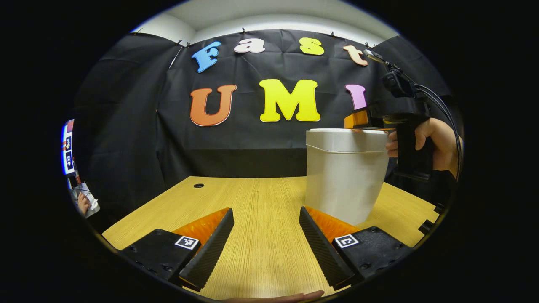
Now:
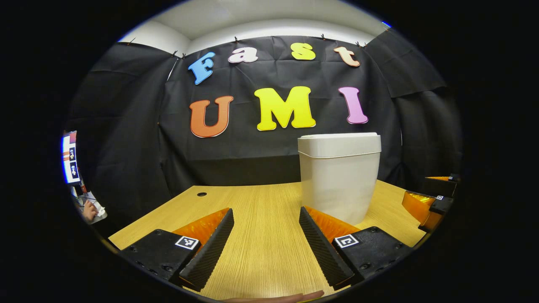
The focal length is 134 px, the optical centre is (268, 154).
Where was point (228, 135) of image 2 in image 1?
[229, 124]
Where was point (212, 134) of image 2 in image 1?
[213, 123]
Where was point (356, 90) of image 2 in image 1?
[362, 88]
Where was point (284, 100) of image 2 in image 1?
[290, 92]
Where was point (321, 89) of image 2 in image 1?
[328, 84]
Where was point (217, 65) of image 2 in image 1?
[222, 54]
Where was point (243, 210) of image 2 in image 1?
[243, 204]
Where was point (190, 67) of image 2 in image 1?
[194, 55]
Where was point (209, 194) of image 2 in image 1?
[207, 185]
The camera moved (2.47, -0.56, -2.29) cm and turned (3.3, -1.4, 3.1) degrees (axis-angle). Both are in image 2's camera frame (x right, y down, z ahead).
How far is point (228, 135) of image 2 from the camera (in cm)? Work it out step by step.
Same point in image 1: (229, 124)
Lens distortion: too large to triangulate
Depth ≈ 72.1 cm
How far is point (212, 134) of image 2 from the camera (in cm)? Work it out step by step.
Same point in image 1: (213, 123)
Lens distortion: too large to triangulate
Depth ≈ 72.3 cm
